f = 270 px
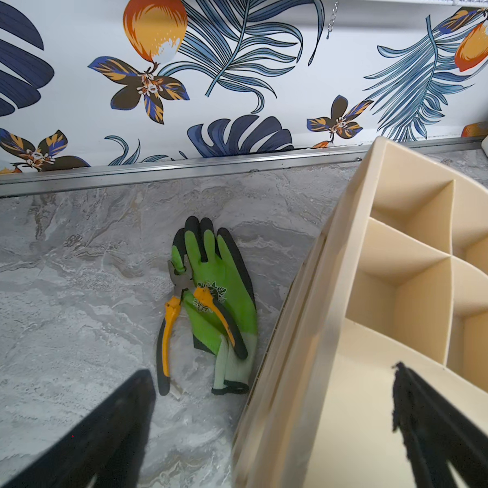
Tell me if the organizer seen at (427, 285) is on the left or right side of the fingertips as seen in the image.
Right.

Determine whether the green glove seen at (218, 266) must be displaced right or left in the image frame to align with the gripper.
Right.

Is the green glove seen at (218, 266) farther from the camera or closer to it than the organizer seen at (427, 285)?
Farther.

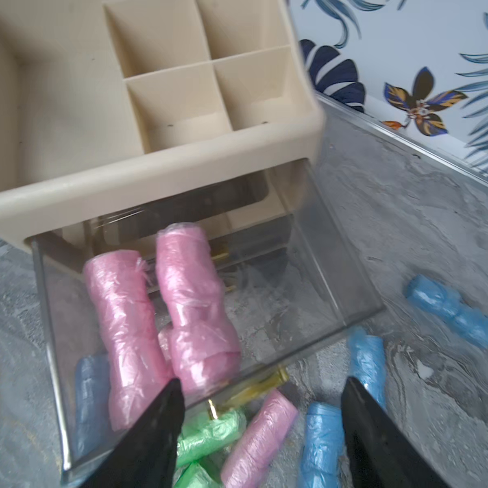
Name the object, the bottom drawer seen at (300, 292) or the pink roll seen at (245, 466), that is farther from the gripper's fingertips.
The bottom drawer.

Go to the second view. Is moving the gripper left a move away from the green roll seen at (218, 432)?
Nope.

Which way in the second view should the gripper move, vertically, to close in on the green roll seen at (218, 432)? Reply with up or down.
Down.

